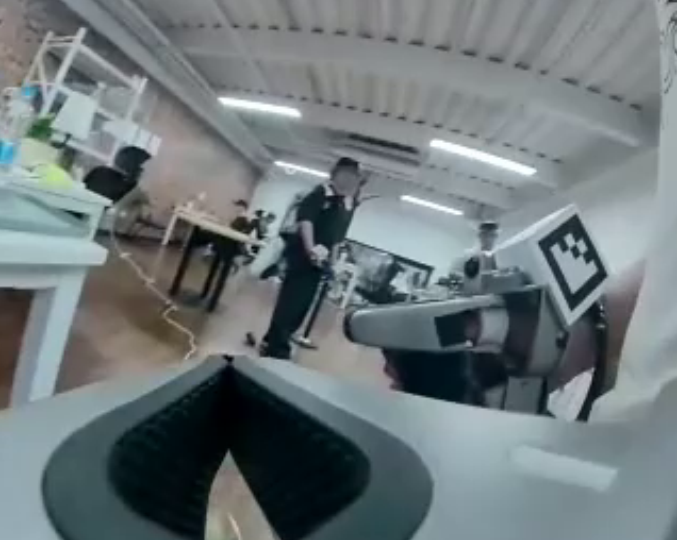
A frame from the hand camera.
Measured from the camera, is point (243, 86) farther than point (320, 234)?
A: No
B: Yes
B
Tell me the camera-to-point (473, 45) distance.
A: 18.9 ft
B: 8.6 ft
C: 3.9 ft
B
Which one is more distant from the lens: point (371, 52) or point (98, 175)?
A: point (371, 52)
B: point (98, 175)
A
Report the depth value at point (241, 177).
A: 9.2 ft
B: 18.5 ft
B
